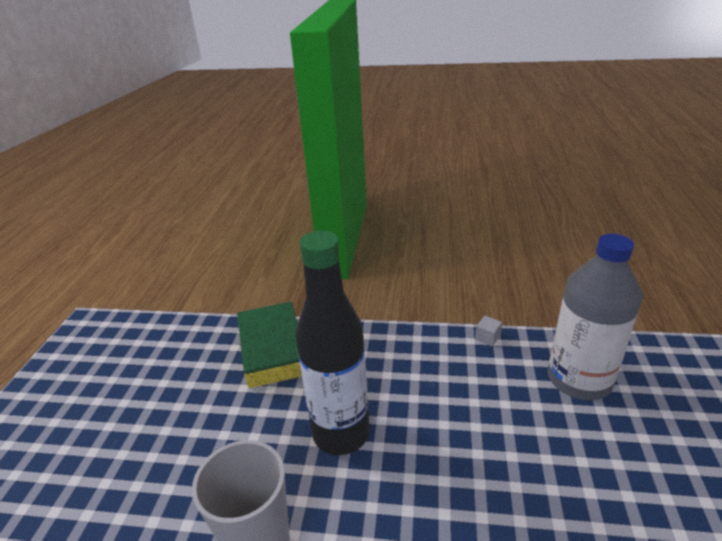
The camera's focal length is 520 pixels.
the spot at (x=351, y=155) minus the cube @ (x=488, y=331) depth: 133 centimetres
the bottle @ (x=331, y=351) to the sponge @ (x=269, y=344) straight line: 19 centimetres
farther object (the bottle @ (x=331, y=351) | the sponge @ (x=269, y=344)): the sponge
